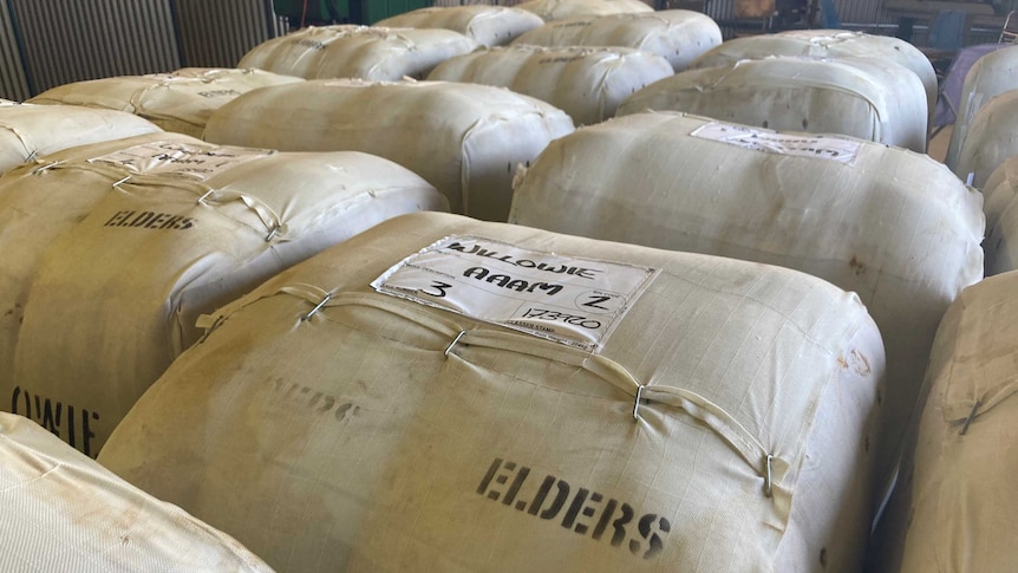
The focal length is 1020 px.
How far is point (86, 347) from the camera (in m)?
1.484
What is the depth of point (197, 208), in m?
1.548
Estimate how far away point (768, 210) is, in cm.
150.6
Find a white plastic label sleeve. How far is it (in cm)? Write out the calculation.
Pixel: (520, 288)
Edges: (376, 279), (631, 303)
Apparent size = √((631 - 376)² + (303 - 279)²) = 256 px
Actual size ≈ 31.0 cm
Depth = focal length · actual size / apparent size = 1020 · 31.0 / 256 = 123.5 cm
